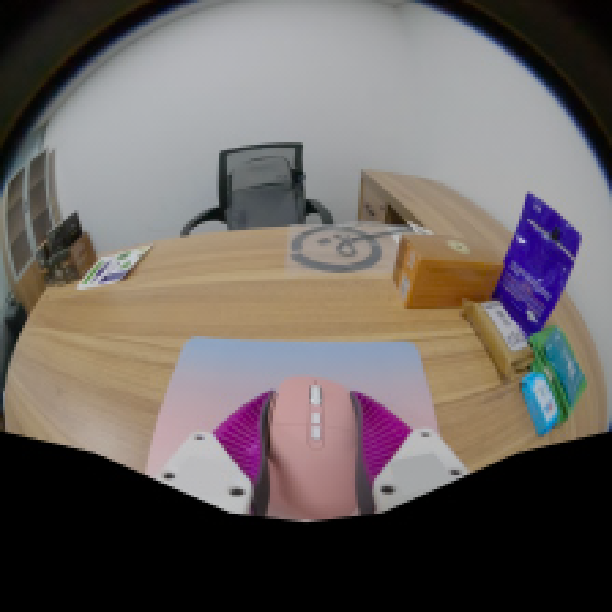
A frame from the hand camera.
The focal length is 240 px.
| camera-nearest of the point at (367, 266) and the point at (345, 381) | the point at (345, 381) |
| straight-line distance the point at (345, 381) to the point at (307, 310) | 4 in |
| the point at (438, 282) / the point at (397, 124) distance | 57 in |
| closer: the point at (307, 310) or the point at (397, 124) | the point at (307, 310) |
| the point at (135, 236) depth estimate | 59 in |
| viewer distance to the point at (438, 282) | 10 in |
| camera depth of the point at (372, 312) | 11 in |
